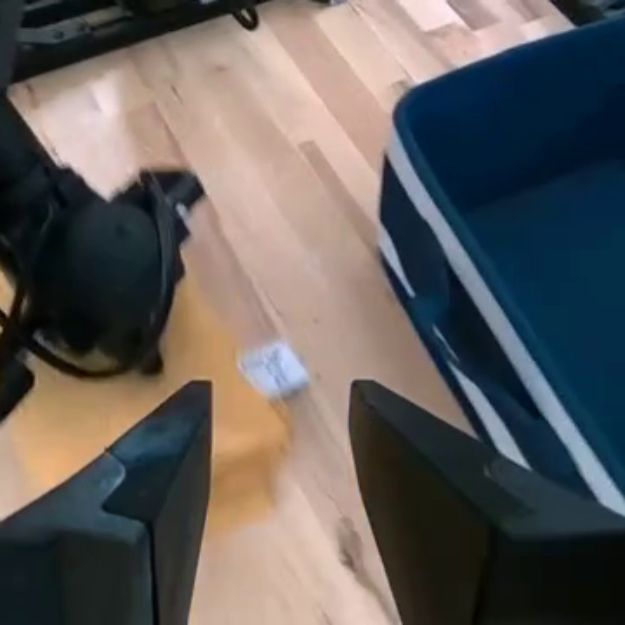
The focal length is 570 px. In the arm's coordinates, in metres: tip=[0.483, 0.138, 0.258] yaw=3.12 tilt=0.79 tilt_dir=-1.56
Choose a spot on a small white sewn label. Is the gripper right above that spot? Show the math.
Small white sewn label: pixel (273, 370)
Going straight down, the gripper lands at: (263, 517)
Error right in the picture ≈ 0.008 m
Error up in the picture ≈ 0.094 m
Picture right, in the arm's axes = (cos(yaw), sin(yaw)) = (cos(3.12), sin(3.12)) = (-1.000, 0.022)
Picture up, in the arm's axes = (-sin(yaw), cos(yaw)) = (-0.022, -1.000)
Move = error right * picture right + error up * picture up = 0.008 * (-1.000, 0.022) + 0.094 * (-0.022, -1.000) = (-0.010, -0.094) m
Goal = tip + move = (0.483, 0.138) + (-0.010, -0.094) = (0.473, 0.044) m
Length of the move = sqrt((-0.010)^2 + (-0.094)^2) = 0.095 m
Lined up (within 0.02 m)? 0.095 >= 0.02, so no
